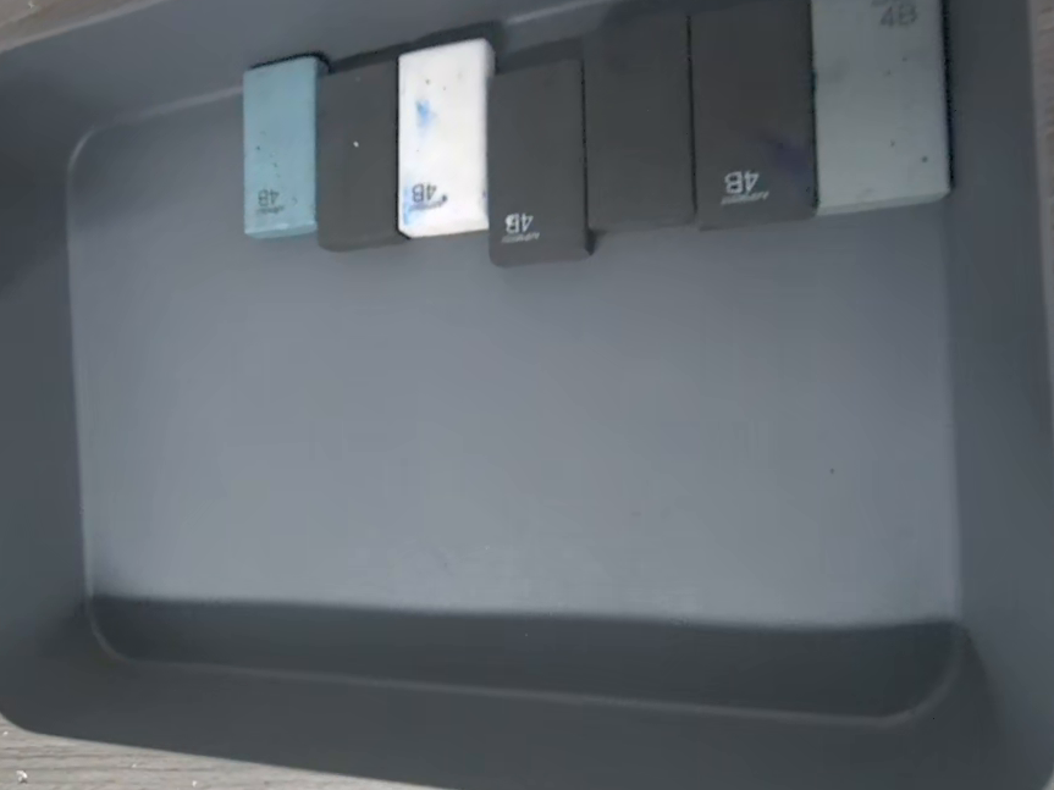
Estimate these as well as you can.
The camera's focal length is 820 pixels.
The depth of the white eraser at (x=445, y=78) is 0.216 m.
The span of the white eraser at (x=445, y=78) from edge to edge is 0.024 m.
